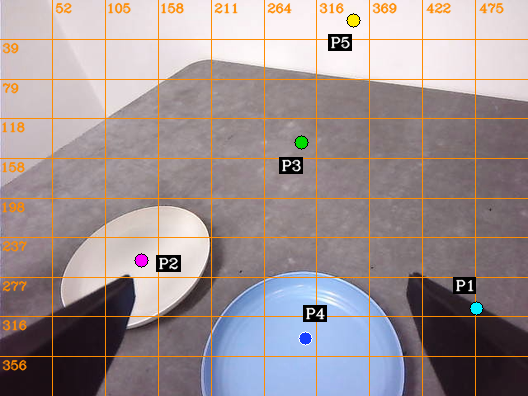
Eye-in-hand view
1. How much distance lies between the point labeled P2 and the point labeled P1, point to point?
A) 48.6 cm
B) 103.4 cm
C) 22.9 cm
A
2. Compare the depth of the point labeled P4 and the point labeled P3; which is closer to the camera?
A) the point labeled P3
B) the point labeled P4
B
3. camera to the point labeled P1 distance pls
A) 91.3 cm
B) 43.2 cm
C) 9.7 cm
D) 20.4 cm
C
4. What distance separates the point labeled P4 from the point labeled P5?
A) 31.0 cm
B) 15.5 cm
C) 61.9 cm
C
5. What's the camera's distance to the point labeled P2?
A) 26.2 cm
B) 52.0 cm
B
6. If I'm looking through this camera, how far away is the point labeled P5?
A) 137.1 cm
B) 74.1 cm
B
